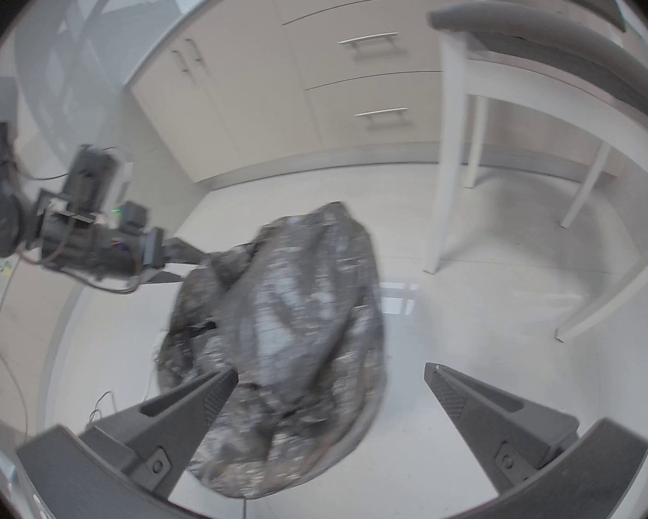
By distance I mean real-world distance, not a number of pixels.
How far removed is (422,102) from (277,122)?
1.622 feet

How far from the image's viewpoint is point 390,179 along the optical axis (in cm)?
65.0

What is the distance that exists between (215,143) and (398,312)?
0.968 m

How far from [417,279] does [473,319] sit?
145 millimetres

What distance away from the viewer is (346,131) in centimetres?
61.0

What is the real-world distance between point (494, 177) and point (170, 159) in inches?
56.75

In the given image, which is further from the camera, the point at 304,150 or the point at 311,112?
the point at 304,150

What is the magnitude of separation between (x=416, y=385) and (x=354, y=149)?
0.770 metres

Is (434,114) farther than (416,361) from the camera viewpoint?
Yes

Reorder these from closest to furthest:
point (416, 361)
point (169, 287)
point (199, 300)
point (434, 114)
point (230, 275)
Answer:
point (199, 300) → point (230, 275) → point (416, 361) → point (434, 114) → point (169, 287)

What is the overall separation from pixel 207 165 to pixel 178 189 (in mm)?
216

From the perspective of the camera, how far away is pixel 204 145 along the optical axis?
75.8 centimetres

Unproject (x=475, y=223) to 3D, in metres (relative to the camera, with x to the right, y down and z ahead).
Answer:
(0.405, -0.102, 0.444)

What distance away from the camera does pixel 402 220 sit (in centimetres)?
52.2

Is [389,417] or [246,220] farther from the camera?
[246,220]

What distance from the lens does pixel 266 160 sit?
0.781 m

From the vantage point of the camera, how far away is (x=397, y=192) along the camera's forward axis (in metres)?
0.597

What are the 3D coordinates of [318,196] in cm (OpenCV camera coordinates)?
(-2.1, -23.1, 70.4)

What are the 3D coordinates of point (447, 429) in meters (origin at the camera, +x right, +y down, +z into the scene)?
(0.203, 0.278, 0.221)

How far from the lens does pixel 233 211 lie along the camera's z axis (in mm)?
826

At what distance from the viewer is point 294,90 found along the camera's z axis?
1.713ft

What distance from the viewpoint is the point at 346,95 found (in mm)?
508

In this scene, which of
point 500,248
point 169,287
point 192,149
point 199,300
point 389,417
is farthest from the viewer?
point 192,149
